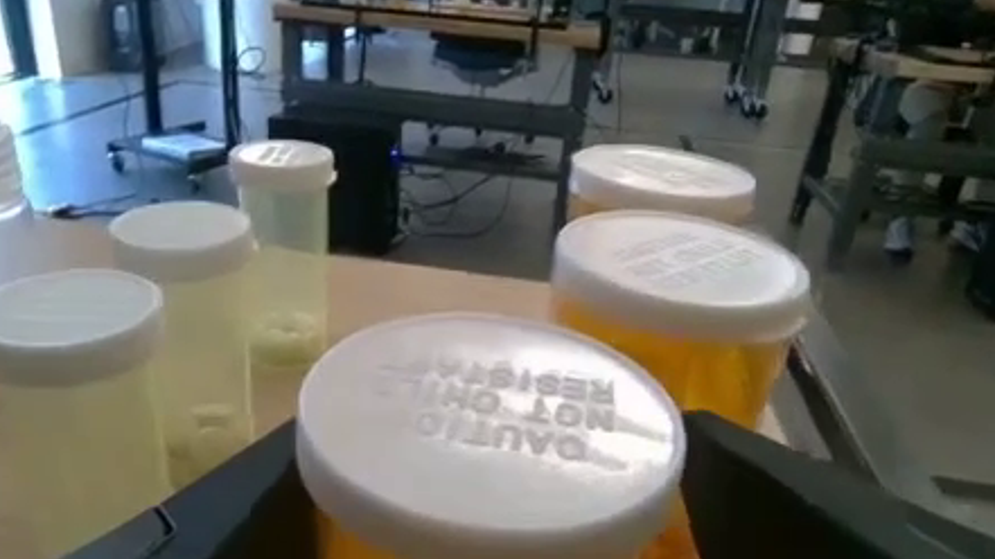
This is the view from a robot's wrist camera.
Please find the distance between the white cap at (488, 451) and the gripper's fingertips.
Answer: Approximately 31 mm.
